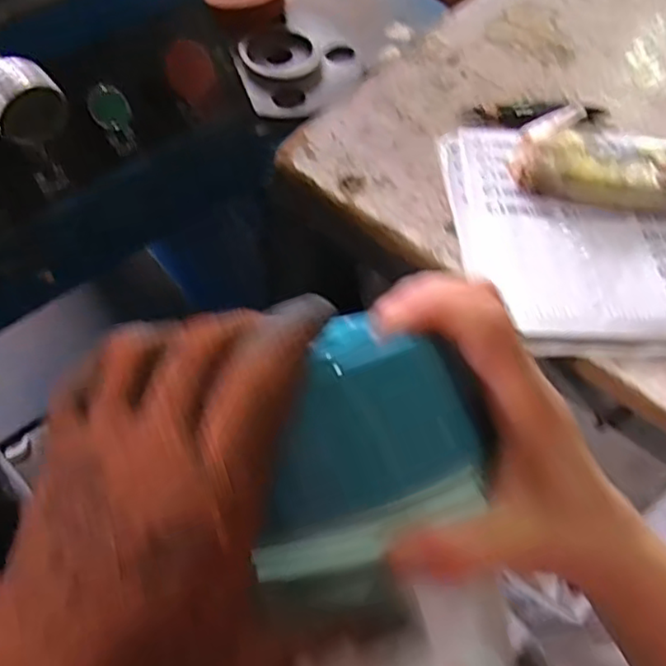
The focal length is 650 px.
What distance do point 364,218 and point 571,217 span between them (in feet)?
0.517

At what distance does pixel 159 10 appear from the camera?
47.9 cm

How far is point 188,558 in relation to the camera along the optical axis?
0.154 metres

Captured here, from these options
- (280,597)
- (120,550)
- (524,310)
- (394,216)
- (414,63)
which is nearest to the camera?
(120,550)

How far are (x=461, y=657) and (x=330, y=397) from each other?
0.339 feet

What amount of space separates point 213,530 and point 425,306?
10.3cm

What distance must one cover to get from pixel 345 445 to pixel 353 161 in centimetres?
33.5

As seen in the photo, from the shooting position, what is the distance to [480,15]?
651 mm

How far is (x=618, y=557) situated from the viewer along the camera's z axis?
0.757ft

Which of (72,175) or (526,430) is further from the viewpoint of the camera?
(72,175)

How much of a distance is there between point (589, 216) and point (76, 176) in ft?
1.260

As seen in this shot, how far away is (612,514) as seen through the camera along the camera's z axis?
231 mm

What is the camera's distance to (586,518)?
223mm

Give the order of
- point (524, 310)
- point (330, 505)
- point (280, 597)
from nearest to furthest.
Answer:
point (280, 597) → point (330, 505) → point (524, 310)

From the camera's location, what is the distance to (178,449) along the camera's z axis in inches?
6.59

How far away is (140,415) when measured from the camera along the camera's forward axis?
0.180 m

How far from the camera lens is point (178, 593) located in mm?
152

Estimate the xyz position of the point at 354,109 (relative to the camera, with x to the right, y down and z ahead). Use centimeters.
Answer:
(1.8, -19.1, 55.9)

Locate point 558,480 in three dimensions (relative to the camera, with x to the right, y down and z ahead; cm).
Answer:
(7.5, 4.9, 21.9)

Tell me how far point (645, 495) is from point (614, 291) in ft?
0.991

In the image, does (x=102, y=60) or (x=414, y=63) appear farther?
(x=414, y=63)

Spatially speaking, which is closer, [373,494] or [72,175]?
[373,494]

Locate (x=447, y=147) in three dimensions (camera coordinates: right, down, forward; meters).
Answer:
(0.094, -0.151, 0.535)
